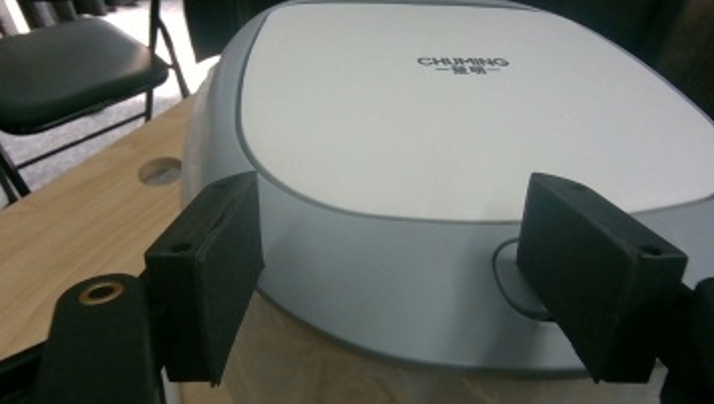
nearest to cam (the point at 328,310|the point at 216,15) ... The point at 328,310.
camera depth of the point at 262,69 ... 16cm.
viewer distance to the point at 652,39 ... 101cm.
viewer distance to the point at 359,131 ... 13cm.
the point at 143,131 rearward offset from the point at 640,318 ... 46cm.
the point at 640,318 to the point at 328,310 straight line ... 6cm.
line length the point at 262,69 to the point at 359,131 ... 6cm.
